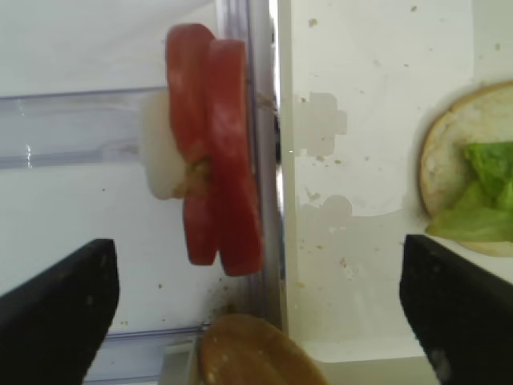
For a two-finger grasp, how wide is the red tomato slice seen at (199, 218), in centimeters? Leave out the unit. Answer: 1
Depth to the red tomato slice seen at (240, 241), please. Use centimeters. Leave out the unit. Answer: 14
